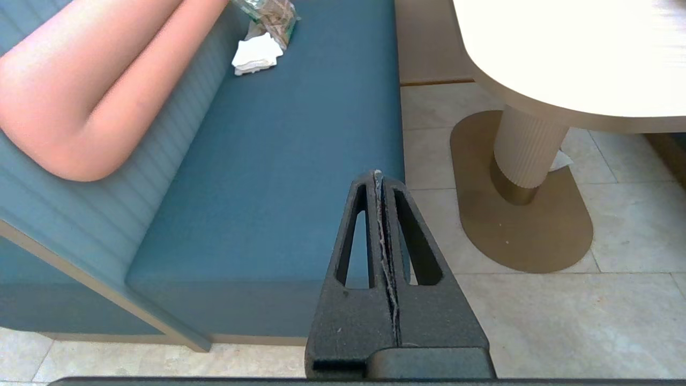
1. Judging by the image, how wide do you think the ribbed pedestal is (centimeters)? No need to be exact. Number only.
41
